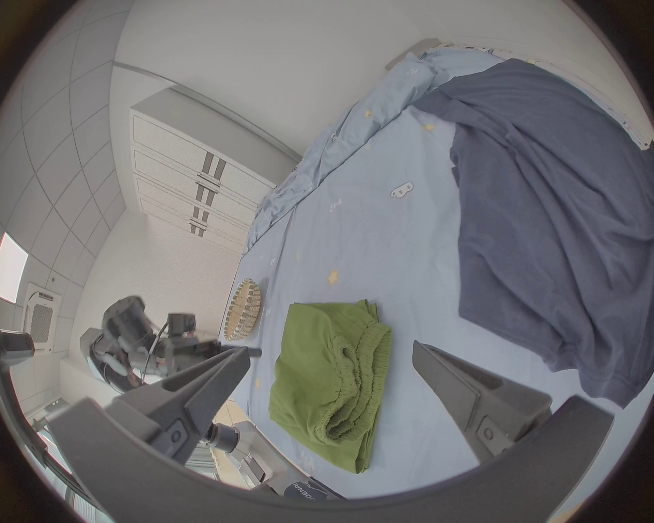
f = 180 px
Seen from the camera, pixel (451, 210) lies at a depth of 23.2 cm.
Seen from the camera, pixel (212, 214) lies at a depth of 175.9 cm.
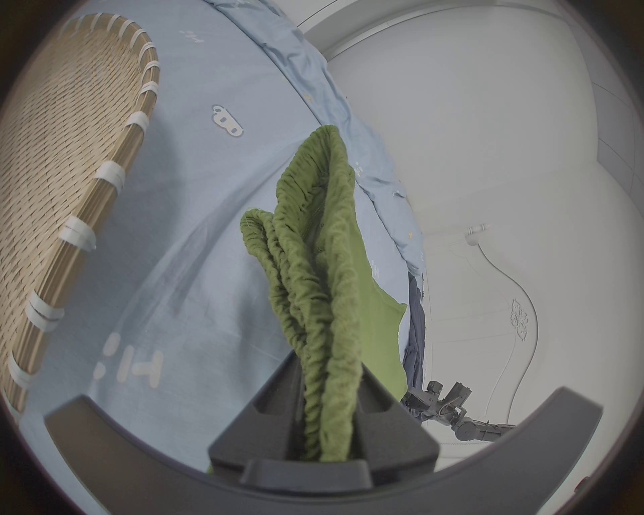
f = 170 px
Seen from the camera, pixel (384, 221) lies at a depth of 56.5 cm.
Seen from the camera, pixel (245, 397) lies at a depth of 11.7 cm.
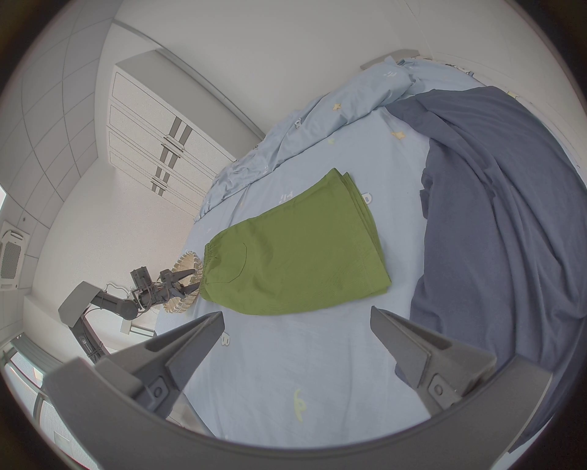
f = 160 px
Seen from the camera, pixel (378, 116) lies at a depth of 35.1 cm.
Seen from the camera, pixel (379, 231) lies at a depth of 22.5 cm.
